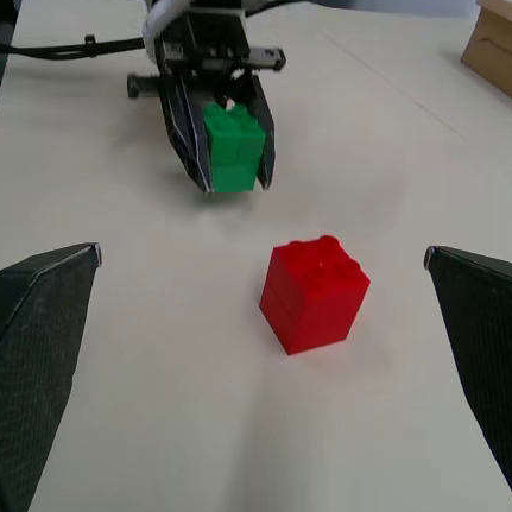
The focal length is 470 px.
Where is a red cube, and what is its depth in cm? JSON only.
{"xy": [314, 295], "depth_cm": 18.0}
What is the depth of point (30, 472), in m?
0.067
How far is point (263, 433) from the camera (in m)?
0.171
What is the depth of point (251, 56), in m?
0.267
